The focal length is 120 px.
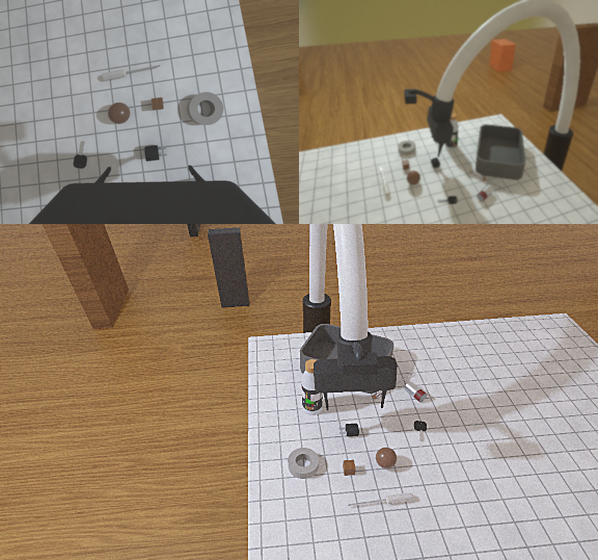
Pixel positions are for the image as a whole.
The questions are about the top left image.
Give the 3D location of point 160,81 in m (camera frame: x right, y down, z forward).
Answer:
(0.025, -0.065, 0.250)

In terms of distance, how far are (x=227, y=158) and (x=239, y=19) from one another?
0.292 m

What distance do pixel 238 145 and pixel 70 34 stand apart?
0.439 m

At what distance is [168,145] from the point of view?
24.2 centimetres

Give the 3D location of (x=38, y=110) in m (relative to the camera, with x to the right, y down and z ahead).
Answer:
(-0.251, -0.004, 0.264)

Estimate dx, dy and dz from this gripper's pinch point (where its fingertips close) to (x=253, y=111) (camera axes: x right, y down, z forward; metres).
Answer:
(0.209, -0.079, 0.073)

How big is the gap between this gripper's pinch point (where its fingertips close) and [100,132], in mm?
143

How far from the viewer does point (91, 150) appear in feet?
0.824

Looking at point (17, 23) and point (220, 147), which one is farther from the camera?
point (17, 23)

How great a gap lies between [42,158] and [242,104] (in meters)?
0.443

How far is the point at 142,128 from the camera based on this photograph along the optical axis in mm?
247

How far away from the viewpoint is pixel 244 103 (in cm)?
23.7

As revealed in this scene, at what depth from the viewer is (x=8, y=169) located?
261mm

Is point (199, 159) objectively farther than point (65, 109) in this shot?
No

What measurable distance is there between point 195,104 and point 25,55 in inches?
15.75

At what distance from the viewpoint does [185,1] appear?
0.256m

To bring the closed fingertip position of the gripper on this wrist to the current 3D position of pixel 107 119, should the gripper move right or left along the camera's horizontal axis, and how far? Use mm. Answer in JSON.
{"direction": "left", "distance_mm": 92}

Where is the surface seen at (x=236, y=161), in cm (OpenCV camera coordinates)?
(17.2, 9.8, 23.2)

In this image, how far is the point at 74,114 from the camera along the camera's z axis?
25.8cm

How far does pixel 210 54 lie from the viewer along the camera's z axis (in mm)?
247

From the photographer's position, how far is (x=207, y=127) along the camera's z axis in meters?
0.239

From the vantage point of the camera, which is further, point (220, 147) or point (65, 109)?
point (65, 109)

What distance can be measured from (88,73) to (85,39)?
0.079m

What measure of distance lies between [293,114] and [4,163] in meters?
1.622
